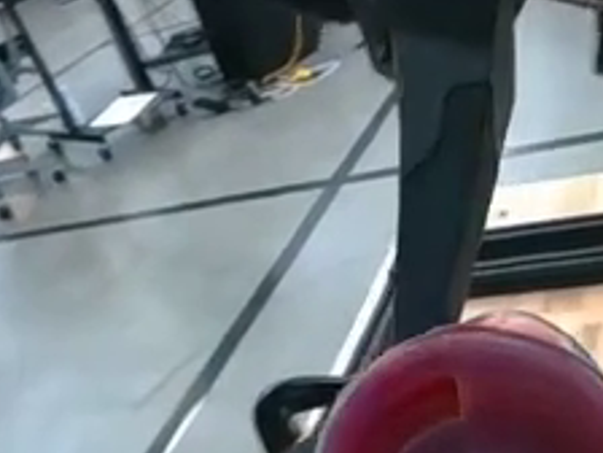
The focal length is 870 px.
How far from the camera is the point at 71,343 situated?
112.58 inches

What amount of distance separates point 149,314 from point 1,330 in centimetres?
63.8

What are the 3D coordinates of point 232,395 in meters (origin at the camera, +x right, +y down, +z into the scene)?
(-0.175, 0.438, 2.266)

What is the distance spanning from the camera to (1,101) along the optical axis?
12.723 feet

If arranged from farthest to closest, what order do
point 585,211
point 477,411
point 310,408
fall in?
point 585,211 → point 310,408 → point 477,411

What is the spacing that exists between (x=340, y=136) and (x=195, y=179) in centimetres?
65.1

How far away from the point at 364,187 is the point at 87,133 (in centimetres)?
179.7

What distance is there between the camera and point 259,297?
2.678 m

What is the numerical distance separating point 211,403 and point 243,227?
102.4cm

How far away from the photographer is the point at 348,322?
2.384m

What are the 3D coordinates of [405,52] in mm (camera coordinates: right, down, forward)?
(17, -27, 139)

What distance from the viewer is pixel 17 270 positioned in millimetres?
3588

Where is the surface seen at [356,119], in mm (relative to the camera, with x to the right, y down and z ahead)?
(242, -445, 3760)

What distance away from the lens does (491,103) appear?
137 millimetres

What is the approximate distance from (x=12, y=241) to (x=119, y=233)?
66.3cm

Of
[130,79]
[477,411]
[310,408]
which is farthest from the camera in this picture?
[130,79]

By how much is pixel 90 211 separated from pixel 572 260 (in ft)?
11.329

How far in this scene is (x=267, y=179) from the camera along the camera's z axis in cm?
351.0

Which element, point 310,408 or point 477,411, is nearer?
point 477,411

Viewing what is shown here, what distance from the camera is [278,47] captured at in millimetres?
4513

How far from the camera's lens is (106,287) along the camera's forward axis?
124.17 inches

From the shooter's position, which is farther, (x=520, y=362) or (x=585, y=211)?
(x=585, y=211)

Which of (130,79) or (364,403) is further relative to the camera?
(130,79)
